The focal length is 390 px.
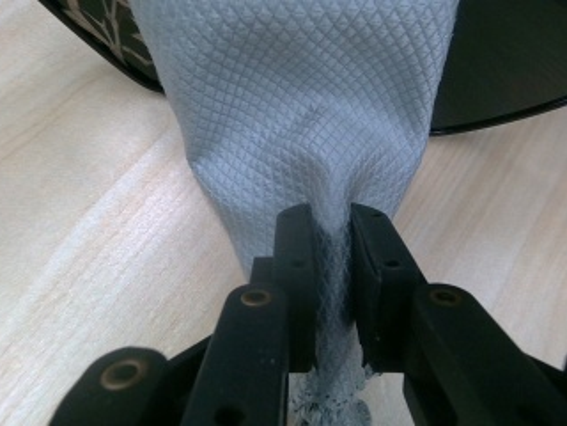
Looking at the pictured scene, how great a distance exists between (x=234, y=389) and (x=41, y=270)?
8.9 centimetres

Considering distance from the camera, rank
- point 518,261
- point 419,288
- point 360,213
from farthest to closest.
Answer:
point 518,261, point 360,213, point 419,288

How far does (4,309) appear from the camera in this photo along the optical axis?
0.360 feet

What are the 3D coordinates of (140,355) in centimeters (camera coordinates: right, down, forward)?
(-2.2, 2.2, 6.1)

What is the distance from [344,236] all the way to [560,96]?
7.6 centimetres

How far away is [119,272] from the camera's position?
0.116 m

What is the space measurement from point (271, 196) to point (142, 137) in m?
0.054

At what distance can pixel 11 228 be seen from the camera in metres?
0.114

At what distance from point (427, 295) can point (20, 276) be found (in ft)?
0.363

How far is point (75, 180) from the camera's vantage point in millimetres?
119

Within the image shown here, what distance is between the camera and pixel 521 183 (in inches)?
5.70

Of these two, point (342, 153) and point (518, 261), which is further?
point (518, 261)

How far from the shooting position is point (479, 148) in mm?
145

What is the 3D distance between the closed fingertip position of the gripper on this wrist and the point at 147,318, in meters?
0.058

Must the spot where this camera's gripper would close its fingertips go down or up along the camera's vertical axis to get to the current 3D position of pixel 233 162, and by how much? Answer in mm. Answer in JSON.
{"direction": "up", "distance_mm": 20}

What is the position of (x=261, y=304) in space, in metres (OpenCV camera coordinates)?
(-0.004, 0.016, 0.066)

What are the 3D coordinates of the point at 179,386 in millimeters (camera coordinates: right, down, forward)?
(-17, 28, 64)

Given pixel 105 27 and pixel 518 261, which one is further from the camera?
pixel 518 261

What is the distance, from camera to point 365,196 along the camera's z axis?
0.320 ft

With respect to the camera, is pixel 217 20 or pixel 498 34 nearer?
pixel 217 20

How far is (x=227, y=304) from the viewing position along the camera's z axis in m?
0.066

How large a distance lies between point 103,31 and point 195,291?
0.078 m

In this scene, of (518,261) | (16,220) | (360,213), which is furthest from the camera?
(518,261)

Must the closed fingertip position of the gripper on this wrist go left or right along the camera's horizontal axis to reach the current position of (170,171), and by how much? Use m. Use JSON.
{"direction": "left", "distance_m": 0.048}

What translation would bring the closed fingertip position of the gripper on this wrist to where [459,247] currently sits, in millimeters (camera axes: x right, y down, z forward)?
(51, 5, 23)

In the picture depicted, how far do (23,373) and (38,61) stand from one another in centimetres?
9.4

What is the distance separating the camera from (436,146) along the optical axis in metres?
0.142
